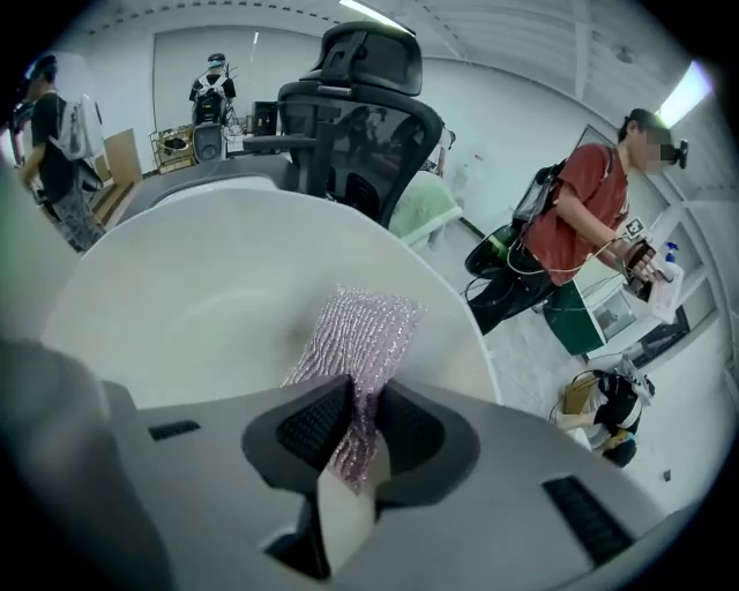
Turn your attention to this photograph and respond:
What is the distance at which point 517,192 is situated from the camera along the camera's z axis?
6.216ft

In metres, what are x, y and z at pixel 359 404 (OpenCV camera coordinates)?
(-0.005, 0.070, 0.097)

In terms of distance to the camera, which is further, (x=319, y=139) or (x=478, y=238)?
(x=478, y=238)

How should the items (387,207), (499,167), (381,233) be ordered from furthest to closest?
(499,167) > (387,207) > (381,233)

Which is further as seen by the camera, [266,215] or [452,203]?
[452,203]

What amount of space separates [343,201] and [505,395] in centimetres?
161.1

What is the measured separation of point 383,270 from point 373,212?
0.546 metres

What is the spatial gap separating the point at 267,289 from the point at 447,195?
0.752 metres

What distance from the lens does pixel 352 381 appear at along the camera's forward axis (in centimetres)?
10.0

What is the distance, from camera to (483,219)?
2.439m

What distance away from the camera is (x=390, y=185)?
0.484 metres

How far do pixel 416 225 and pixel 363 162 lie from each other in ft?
1.117

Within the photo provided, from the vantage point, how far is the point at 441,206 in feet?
2.100

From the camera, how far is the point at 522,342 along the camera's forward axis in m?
1.368

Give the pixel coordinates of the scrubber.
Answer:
[353,336]

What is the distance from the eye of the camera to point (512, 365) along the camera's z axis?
1163mm

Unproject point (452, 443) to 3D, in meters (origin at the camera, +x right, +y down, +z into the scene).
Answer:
(0.027, 0.049, 0.042)

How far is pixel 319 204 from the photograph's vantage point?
13.7 centimetres
